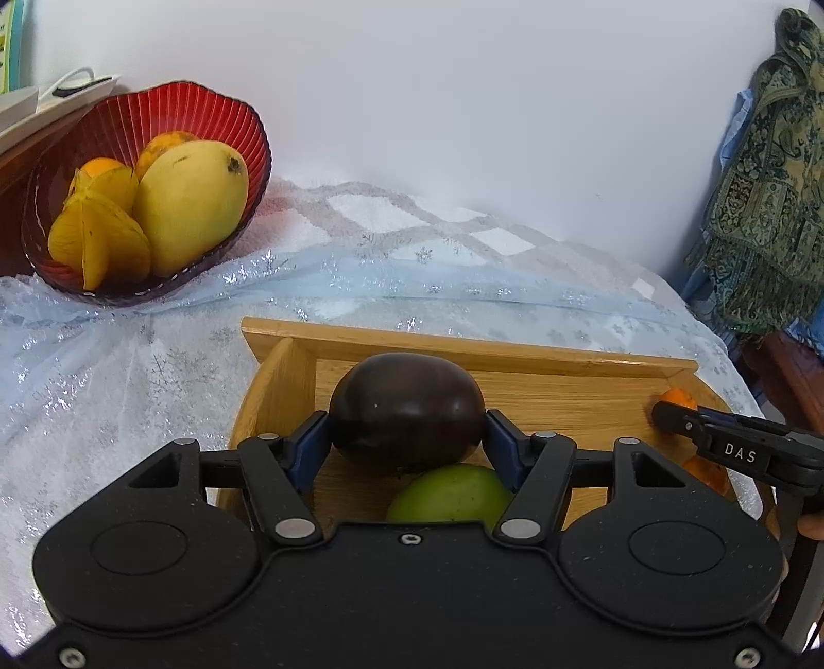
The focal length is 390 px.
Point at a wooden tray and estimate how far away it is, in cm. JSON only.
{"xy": [464, 350], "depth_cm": 23.1}
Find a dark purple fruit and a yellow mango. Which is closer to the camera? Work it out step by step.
Dark purple fruit: pixel (407, 412), depth ~ 12.3 cm
Yellow mango: pixel (191, 206), depth ~ 20.4 cm
Compare the depths: 12.3 < 20.4
Closer to the camera: dark purple fruit
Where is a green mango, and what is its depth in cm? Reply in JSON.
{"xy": [453, 494], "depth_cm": 11.8}
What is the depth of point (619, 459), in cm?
8.2
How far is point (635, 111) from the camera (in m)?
0.429
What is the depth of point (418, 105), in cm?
42.2
